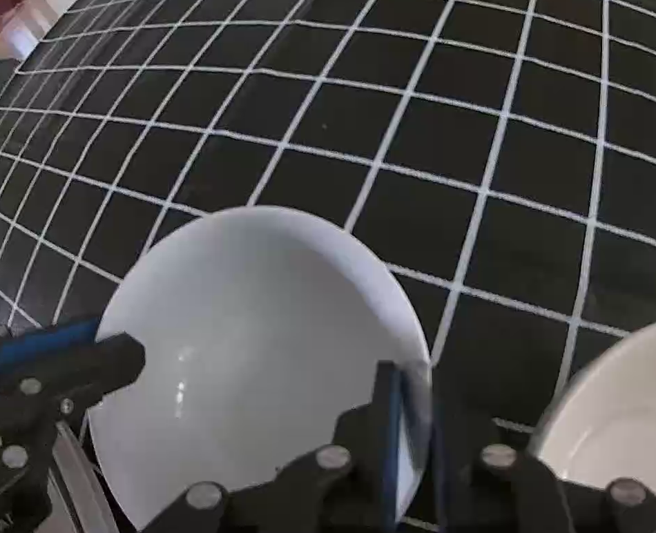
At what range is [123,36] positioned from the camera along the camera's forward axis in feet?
0.987

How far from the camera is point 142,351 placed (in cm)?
13.7

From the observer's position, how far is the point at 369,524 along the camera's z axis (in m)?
0.065

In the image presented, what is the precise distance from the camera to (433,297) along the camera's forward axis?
0.539 feet

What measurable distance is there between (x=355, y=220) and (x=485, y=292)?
64mm

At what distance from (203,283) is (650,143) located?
217 mm

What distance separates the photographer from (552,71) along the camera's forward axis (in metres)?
0.190

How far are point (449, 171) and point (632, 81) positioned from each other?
13.0cm

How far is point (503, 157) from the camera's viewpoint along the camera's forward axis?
0.178m

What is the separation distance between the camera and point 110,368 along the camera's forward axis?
0.122 m

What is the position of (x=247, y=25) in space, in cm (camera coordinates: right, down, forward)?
(-6.3, -16.4, 25.7)

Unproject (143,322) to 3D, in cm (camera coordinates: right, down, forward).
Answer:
(-6.7, 1.9, 14.0)

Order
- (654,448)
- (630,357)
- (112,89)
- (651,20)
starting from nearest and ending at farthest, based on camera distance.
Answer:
(630,357)
(654,448)
(651,20)
(112,89)

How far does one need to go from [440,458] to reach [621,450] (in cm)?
9.4

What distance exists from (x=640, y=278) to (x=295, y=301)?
0.143 metres

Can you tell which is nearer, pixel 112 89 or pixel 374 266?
pixel 374 266

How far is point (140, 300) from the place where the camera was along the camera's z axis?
0.139 meters

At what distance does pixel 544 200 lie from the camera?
166 millimetres

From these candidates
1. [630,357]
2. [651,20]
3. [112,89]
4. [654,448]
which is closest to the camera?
[630,357]

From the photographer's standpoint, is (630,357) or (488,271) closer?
(630,357)

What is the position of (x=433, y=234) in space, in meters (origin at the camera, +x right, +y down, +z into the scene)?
(0.044, -0.014, 0.173)

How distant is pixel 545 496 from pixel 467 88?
0.196m

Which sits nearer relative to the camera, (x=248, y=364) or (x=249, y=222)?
(x=249, y=222)
